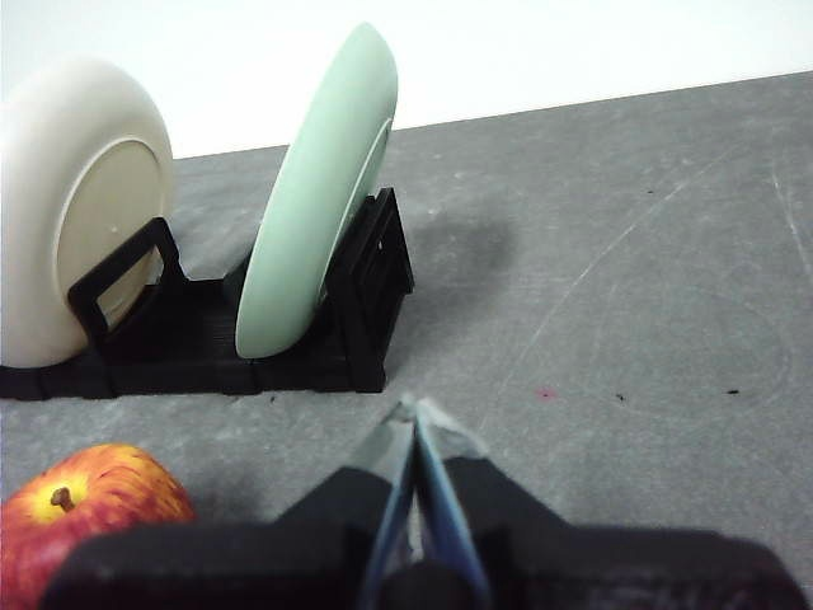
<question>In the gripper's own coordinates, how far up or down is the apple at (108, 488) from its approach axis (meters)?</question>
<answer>Go 0.067 meters down.</answer>
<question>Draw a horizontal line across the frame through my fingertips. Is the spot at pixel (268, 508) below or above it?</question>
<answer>In the frame, the spot at pixel (268, 508) is below the fingertips.</answer>
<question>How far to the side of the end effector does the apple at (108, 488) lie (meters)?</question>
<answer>Maybe 0.112 meters to the left.</answer>
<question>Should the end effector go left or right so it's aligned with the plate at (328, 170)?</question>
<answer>Hmm, left.</answer>
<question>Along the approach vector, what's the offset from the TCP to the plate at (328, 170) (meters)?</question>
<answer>Looks like 0.139 meters.</answer>
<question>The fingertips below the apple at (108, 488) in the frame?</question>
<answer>No.</answer>
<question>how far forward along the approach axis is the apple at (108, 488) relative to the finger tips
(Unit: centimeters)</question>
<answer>Approximately 5.6 centimeters.</answer>
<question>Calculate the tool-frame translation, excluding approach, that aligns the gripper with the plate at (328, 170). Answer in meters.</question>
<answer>Shift 0.038 meters to the left and 0.036 meters up.</answer>
